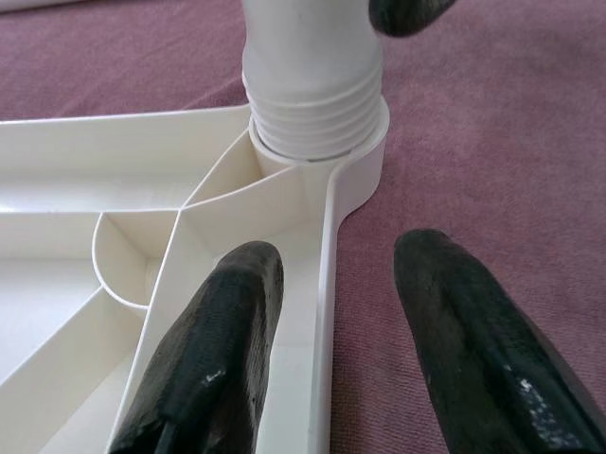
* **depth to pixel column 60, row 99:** 302 mm
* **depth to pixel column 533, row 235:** 175 mm
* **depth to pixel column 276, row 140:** 158 mm
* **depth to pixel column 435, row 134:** 220 mm
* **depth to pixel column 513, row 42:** 259 mm
